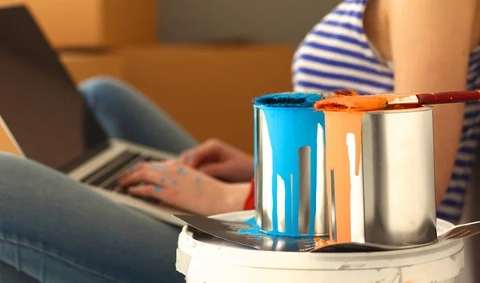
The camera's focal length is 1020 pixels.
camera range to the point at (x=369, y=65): 1375mm
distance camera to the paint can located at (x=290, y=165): 923mm
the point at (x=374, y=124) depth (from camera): 864mm
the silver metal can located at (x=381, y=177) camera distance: 866mm
